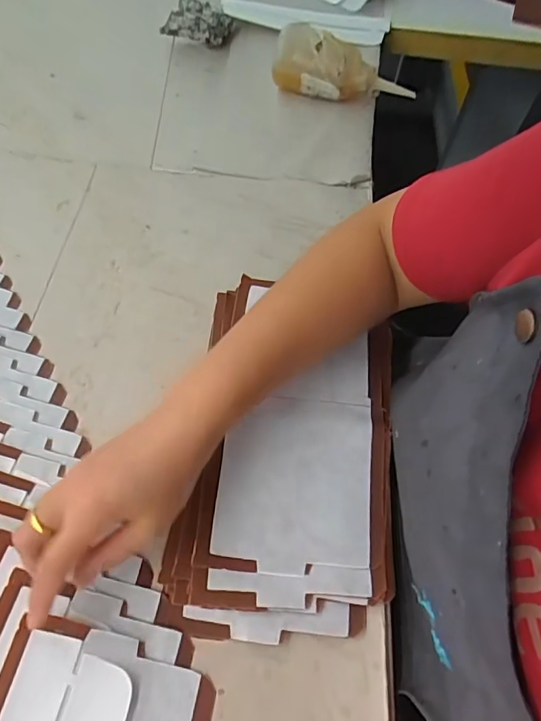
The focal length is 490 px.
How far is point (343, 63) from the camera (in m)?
0.532
